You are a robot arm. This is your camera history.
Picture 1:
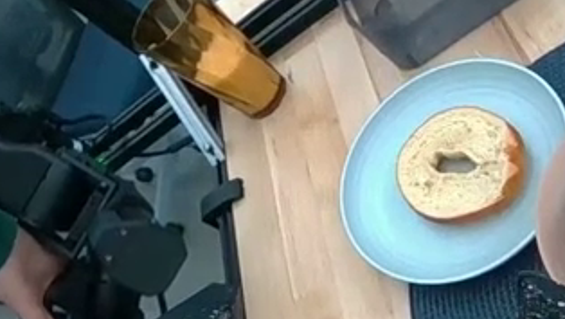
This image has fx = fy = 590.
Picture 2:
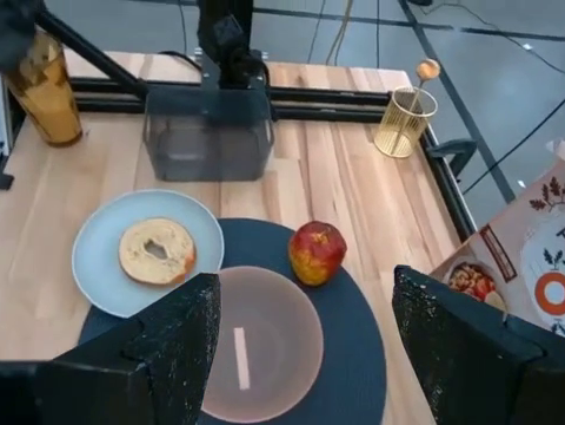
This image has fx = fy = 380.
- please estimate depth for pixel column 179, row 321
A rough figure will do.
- 72 mm
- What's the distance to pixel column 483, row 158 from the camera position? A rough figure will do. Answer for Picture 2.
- 2105 mm
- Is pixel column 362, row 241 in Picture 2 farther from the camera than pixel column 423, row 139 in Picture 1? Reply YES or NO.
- YES
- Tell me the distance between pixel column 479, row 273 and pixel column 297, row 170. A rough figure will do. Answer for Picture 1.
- 247 mm
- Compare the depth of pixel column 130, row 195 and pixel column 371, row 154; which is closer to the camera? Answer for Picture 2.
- pixel column 130, row 195
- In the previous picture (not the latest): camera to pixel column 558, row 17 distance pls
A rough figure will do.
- 486 mm
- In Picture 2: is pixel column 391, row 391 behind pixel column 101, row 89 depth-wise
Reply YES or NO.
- NO
